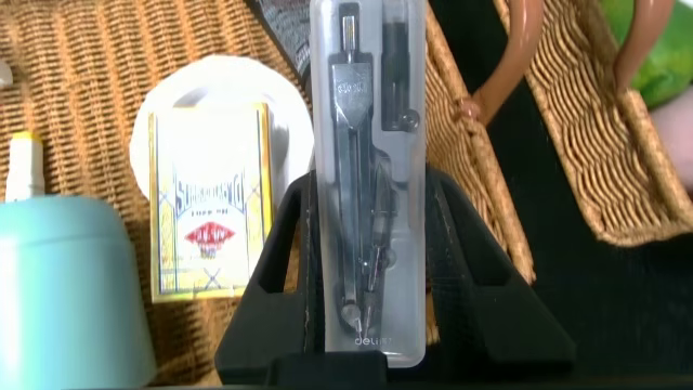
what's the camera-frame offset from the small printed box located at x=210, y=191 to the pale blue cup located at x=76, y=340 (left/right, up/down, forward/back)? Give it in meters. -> 0.049 to the left, then 0.065 down, then 0.025 back
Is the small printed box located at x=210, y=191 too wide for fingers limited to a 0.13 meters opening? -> no
